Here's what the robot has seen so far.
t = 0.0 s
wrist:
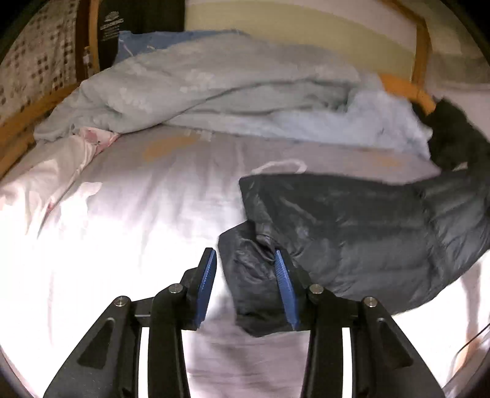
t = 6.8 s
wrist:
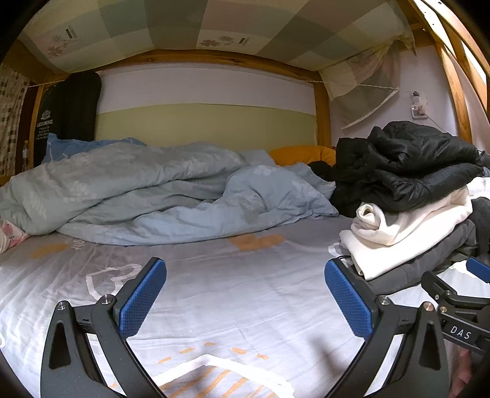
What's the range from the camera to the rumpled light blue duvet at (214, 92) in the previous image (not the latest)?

approx. 17.9 inches

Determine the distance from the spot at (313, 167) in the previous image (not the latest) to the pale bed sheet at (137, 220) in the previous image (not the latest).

approx. 13.5 inches

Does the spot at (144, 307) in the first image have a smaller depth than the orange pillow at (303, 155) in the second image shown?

yes

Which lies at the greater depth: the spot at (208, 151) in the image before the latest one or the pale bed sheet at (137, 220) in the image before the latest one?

the spot at (208, 151) in the image before the latest one

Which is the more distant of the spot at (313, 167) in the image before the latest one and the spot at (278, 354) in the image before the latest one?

the spot at (313, 167) in the image before the latest one

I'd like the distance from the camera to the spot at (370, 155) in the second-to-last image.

approx. 16.7 inches

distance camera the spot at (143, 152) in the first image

approx. 15.5 inches

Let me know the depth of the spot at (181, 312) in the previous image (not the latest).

approx. 2.6 inches

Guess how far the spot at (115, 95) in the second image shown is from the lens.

approx. 29.3 inches

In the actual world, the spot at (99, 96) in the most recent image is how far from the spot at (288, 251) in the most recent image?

approx. 47.8 inches

